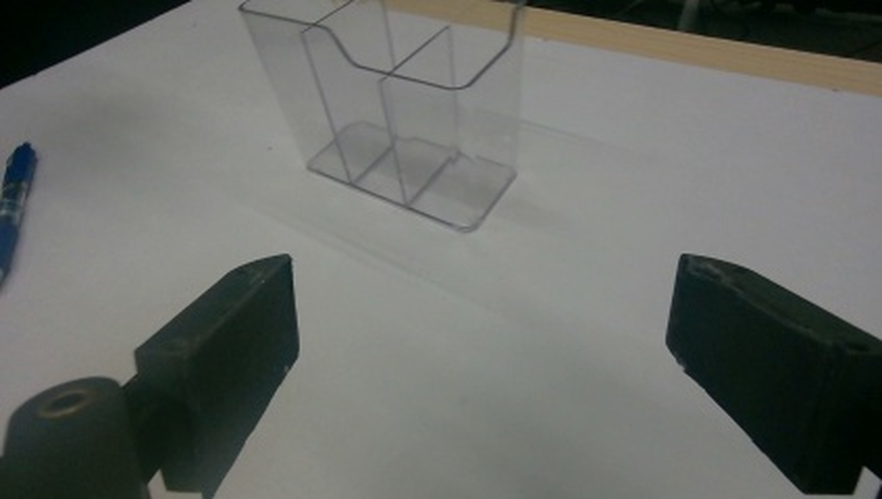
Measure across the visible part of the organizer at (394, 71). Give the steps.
Physical span ≈ 12.9 cm
Opposite edges: (286, 115), (516, 115)
Apparent span = 516 − 286 = 230 px
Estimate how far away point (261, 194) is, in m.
0.282
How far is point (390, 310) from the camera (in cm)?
21.8
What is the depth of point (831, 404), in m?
0.062
